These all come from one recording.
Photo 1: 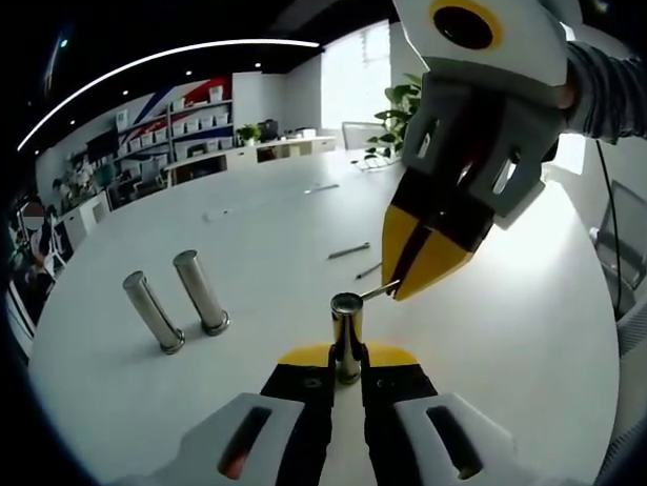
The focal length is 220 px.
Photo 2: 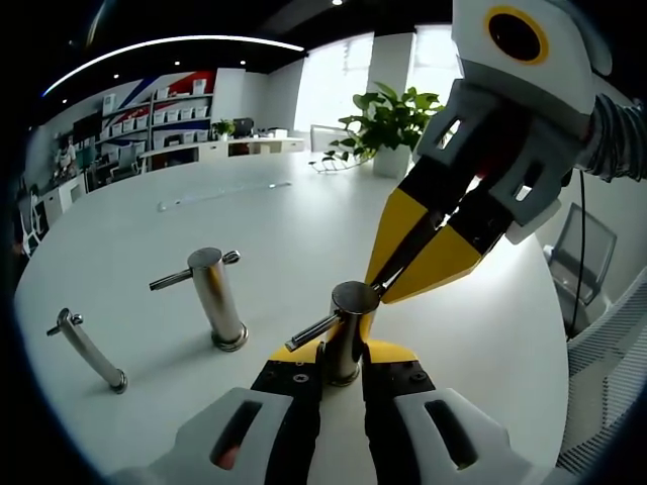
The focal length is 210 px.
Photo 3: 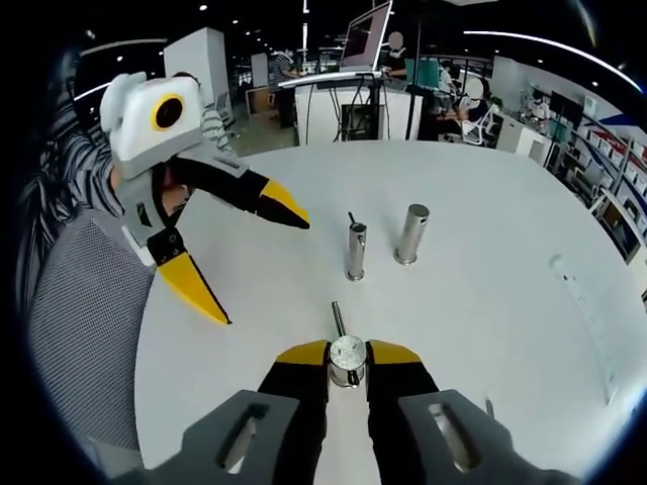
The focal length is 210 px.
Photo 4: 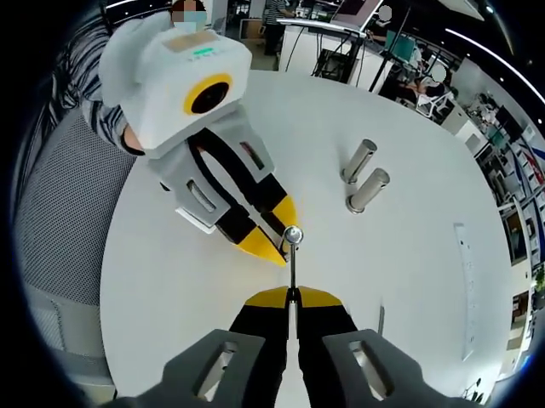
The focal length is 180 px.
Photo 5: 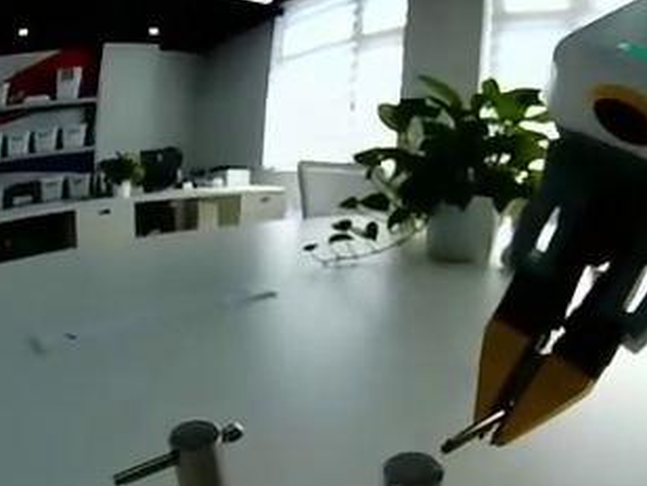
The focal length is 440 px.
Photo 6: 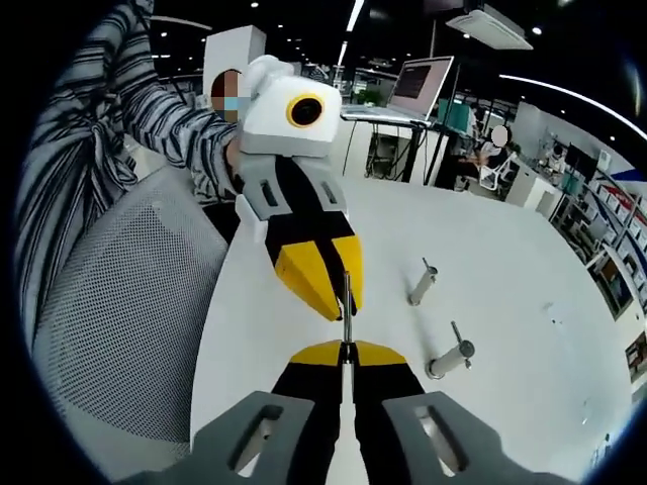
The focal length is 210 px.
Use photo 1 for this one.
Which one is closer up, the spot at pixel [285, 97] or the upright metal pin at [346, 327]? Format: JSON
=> {"answer": "upright metal pin at [346, 327]"}
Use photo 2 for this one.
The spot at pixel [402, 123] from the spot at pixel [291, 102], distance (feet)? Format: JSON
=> {"answer_ft": 14}
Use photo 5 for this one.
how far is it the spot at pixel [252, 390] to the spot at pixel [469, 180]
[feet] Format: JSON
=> {"answer_ft": 2}
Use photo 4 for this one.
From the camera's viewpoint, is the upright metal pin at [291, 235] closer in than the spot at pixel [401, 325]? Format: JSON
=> {"answer": true}
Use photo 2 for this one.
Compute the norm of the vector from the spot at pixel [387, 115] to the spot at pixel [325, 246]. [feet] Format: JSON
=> {"answer_ft": 2}
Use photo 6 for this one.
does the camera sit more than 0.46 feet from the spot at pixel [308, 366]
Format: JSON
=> {"answer": false}
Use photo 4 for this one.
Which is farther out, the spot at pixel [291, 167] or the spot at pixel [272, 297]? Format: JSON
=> {"answer": "spot at pixel [291, 167]"}
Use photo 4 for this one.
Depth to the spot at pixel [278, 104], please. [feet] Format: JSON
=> {"answer_ft": 1}
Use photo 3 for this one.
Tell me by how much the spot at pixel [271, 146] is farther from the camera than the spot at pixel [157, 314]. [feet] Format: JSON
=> {"answer_ft": 8}
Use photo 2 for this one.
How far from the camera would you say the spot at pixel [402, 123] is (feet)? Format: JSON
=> {"answer_ft": 2}
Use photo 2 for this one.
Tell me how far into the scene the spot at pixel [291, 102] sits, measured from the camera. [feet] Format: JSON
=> {"answer_ft": 12}
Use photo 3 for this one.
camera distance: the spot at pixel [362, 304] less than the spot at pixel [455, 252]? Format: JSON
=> {"answer": true}
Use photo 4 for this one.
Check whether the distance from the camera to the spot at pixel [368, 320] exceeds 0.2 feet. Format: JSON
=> {"answer": true}
